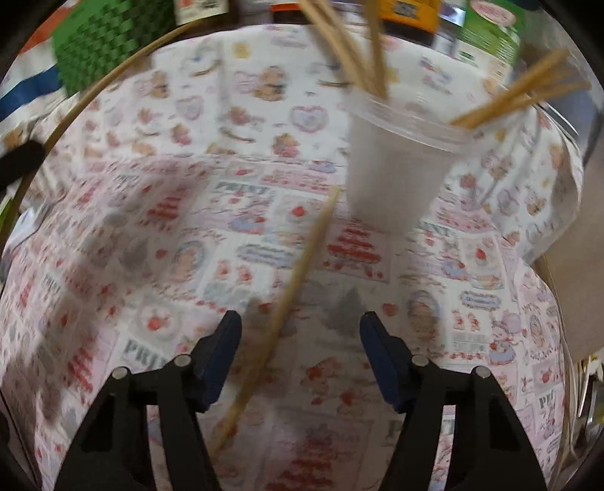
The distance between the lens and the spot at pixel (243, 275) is 15.4 cm.
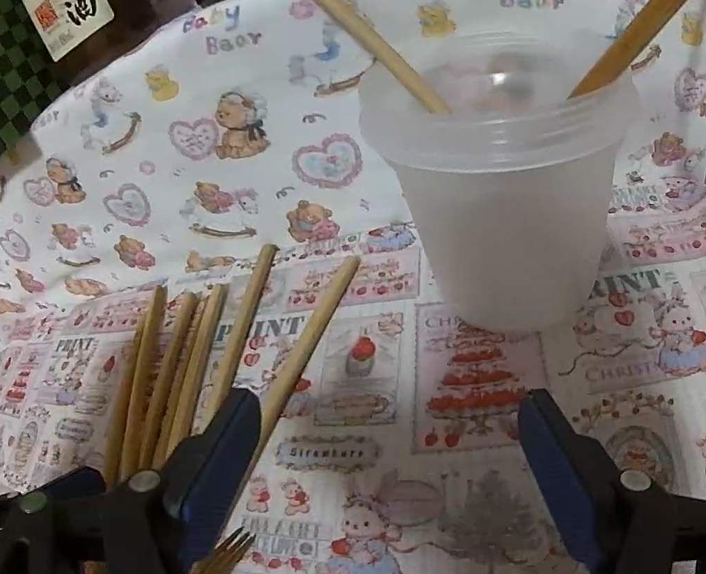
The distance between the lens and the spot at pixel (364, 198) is 23.0 cm.
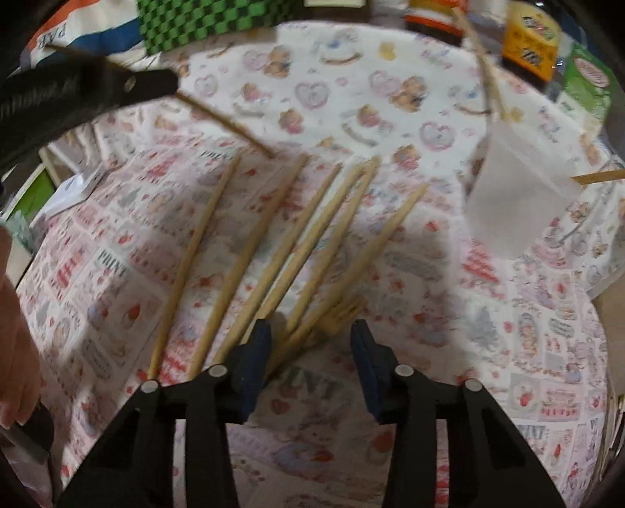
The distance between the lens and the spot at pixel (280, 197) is 19.7 cm.
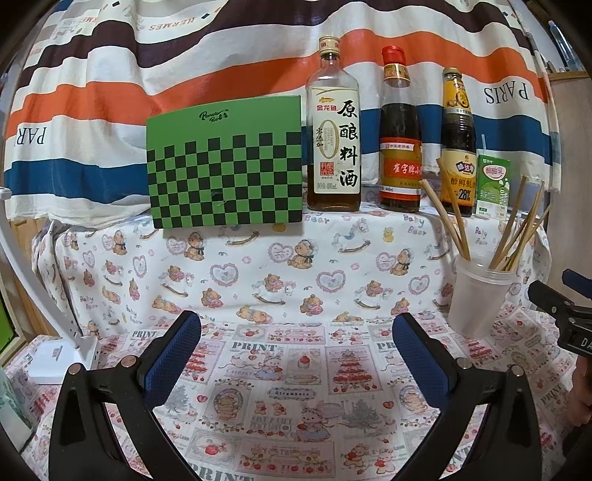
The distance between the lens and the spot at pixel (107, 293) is 28.4 cm.
